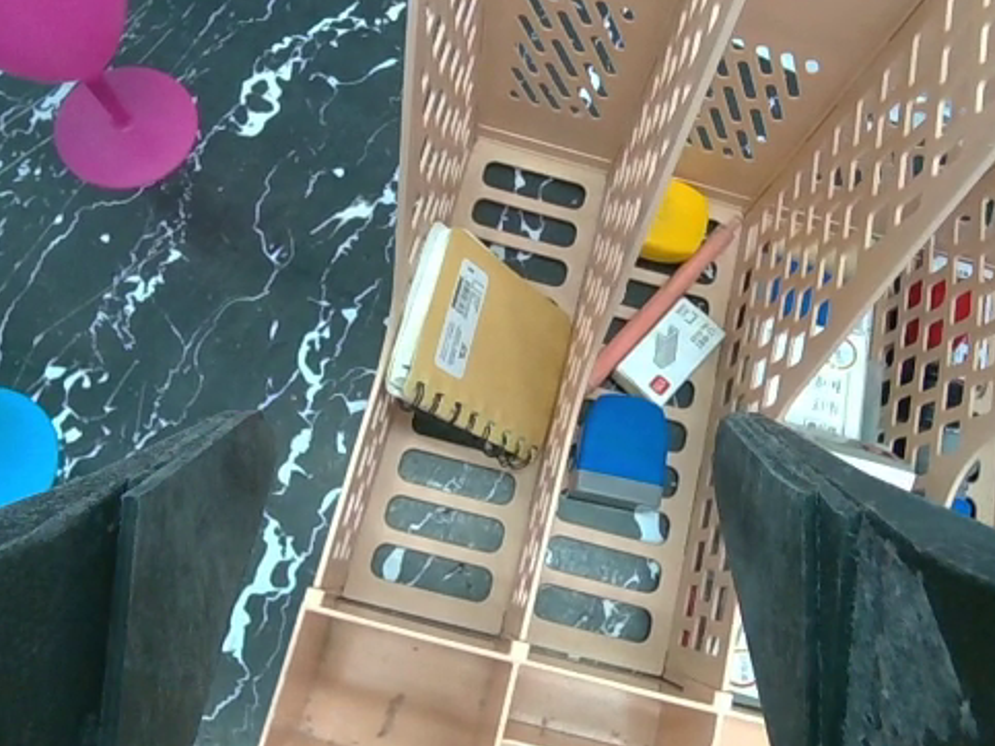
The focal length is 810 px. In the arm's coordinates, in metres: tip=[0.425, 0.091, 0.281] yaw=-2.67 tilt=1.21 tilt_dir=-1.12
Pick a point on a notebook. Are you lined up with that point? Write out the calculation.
Notebook: pixel (478, 353)
Where the gripper would land if lowered vertically: (458, 543)
Gap right in the image: about 0.006 m
Gap up in the image: about 0.078 m
Image right, in the arm's axes = (cos(yaw), sin(yaw)) = (cos(-2.67), sin(-2.67)) = (-0.891, -0.454)
Image up, in the arm's axes = (-sin(yaw), cos(yaw)) = (0.454, -0.891)
Move = gap right * image right + gap up * image up = 0.006 * (-0.891, -0.454) + 0.078 * (0.454, -0.891) = (0.030, -0.072) m
Target = tip + move = (0.425, 0.091) + (0.030, -0.072) = (0.455, 0.019) m
Length of the move = sqrt(0.030^2 + (-0.072)^2) = 0.078 m
Lined up (within 0.02 m)? 0.078 >= 0.02, so no
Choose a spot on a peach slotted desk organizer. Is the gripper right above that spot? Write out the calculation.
Peach slotted desk organizer: pixel (849, 50)
Where the gripper would land if lowered vertically: (458, 543)
Gap right in the image: about 0.147 m
Gap up in the image: about 0.176 m
Image right, in the arm's axes = (cos(yaw), sin(yaw)) = (cos(-2.67), sin(-2.67)) = (-0.891, -0.454)
Image up, in the arm's axes = (-sin(yaw), cos(yaw)) = (0.454, -0.891)
Move = gap right * image right + gap up * image up = 0.147 * (-0.891, -0.454) + 0.176 * (0.454, -0.891) = (-0.051, -0.224) m
Target = tip + move = (0.425, 0.091) + (-0.051, -0.224) = (0.374, -0.133) m
Length of the move = sqrt((-0.051)^2 + (-0.224)^2) = 0.230 m
Lined up (within 0.02 m)? 0.230 >= 0.02, so no
